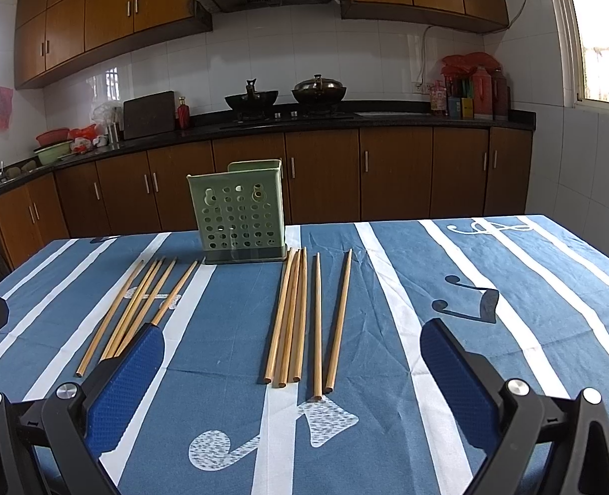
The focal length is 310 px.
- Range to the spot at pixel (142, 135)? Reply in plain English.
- It's 1.86 meters away.
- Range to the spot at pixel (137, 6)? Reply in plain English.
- It's 1.24 meters away.
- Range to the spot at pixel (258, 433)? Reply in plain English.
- It's 0.21 meters away.
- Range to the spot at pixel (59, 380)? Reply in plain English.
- It's 0.23 meters away.
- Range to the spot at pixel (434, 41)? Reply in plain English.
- It's 1.71 meters away.
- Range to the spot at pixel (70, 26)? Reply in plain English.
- It's 1.21 meters away.
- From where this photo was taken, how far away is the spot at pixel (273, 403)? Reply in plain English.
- Estimated at 0.24 meters.
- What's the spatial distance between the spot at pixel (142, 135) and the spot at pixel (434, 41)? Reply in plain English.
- That's roughly 2.21 meters.
